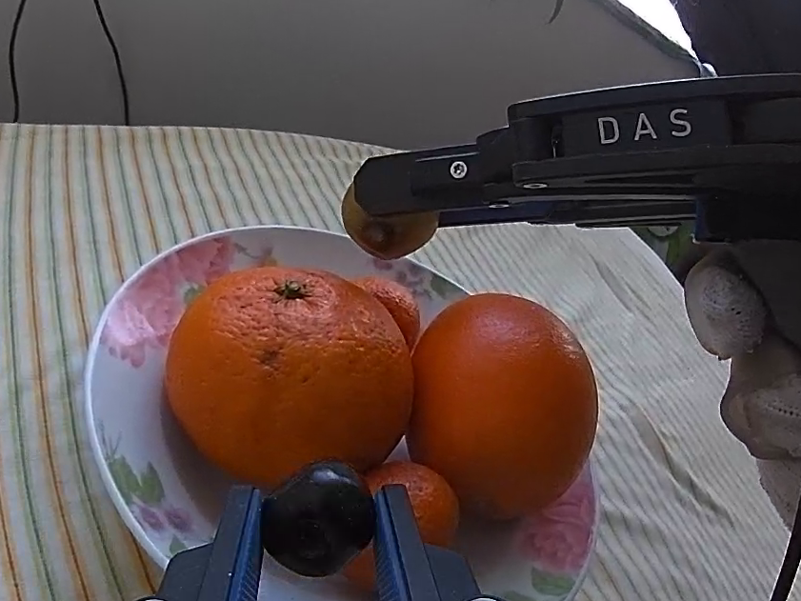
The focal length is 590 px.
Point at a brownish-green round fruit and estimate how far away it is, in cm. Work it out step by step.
Pixel: (389, 230)
Endpoints: (341, 214), (427, 242)
Size in the image = √((427 − 341)² + (242 − 214)²) = 90 px
True size ≈ 2.8 cm
Depth = focal length × true size ÷ size in the image = 590 × 2.8 ÷ 90 = 18.4 cm
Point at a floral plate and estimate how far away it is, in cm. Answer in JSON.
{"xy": [140, 328], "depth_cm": 18.1}
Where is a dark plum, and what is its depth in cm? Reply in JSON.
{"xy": [318, 515], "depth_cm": 11.3}
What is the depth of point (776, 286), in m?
0.108
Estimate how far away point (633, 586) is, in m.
0.203
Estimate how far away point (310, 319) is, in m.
0.154
